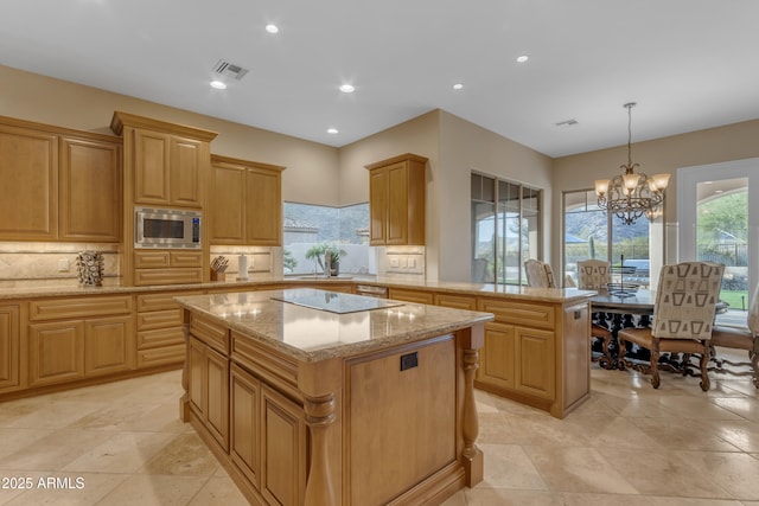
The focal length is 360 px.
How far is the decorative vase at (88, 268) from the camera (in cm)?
368.9
